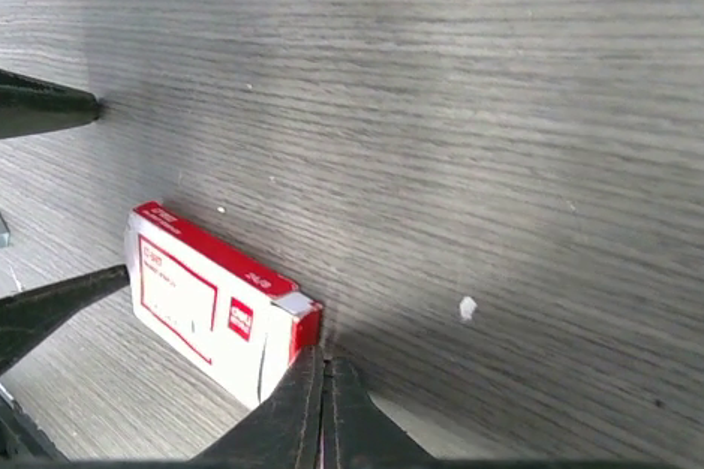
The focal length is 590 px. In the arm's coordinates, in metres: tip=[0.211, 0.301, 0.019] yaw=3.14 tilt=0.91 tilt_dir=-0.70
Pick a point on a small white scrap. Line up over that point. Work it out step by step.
Small white scrap: pixel (469, 304)
Spot straight below the gripper: (335, 361)
Error right in the picture ≈ 0.037 m
Error up in the picture ≈ 0.026 m
Picture right, in the arm's axes = (cos(yaw), sin(yaw)) = (cos(3.14), sin(3.14)) = (-1.000, 0.002)
Picture up, in the arm's axes = (-sin(yaw), cos(yaw)) = (-0.002, -1.000)
Move = error right × picture right + error up × picture up = 0.037 × (-1.000, 0.002) + 0.026 × (-0.002, -1.000) = (-0.037, -0.026) m
Target = tip + move = (0.211, 0.301) + (-0.037, -0.026) = (0.174, 0.275) m
Length of the move = √((-0.037)² + (-0.026)²) = 0.045 m
Lined up to begin with (within 0.02 m)? 0.045 ≥ 0.02, so no
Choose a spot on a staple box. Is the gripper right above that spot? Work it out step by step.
Staple box: pixel (235, 318)
Spot straight below the gripper: (335, 361)
Error right in the picture ≈ -0.025 m
Error up in the picture ≈ 0.009 m
Picture right, in the arm's axes = (cos(yaw), sin(yaw)) = (cos(3.14), sin(3.14)) = (-1.000, 0.002)
Picture up, in the arm's axes = (-sin(yaw), cos(yaw)) = (-0.002, -1.000)
Move = error right × picture right + error up × picture up = -0.025 × (-1.000, 0.002) + 0.009 × (-0.002, -1.000) = (0.025, -0.009) m
Target = tip + move = (0.211, 0.301) + (0.025, -0.009) = (0.236, 0.292) m
Length of the move = √(0.025² + (-0.009)²) = 0.027 m
Lined up (within 0.02 m)? 0.027 ≥ 0.02, so no
